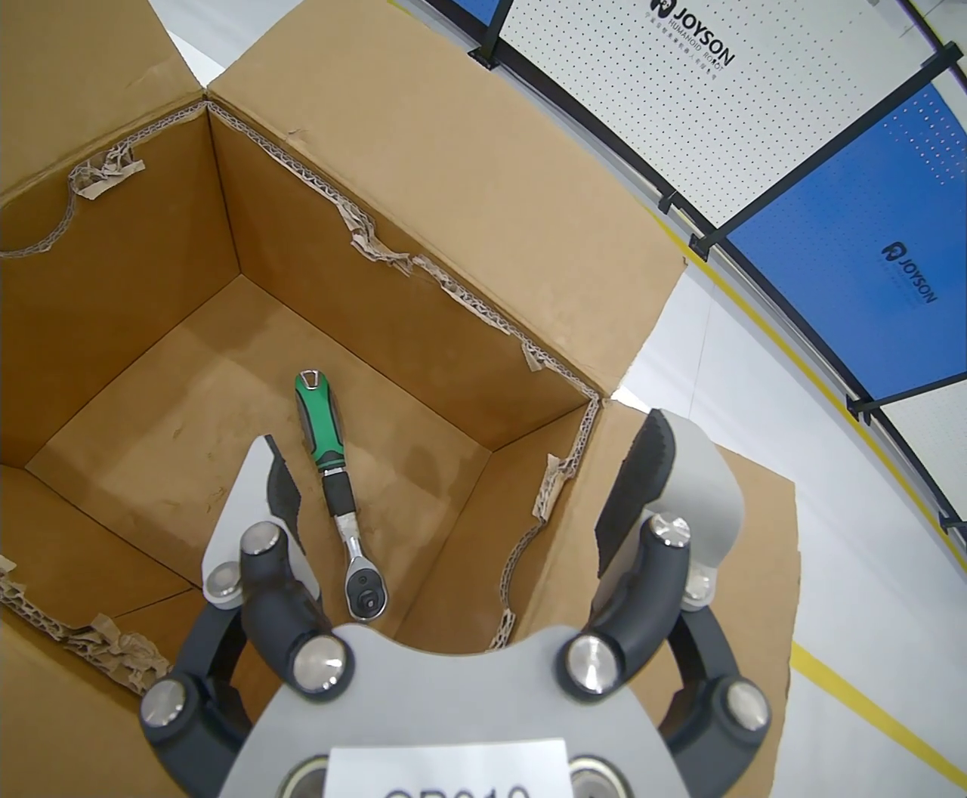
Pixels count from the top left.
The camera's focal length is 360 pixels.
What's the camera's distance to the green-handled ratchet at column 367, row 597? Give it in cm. 25.9 cm
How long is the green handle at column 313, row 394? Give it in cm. 8.3 cm
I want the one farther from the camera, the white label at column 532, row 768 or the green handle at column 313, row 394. the green handle
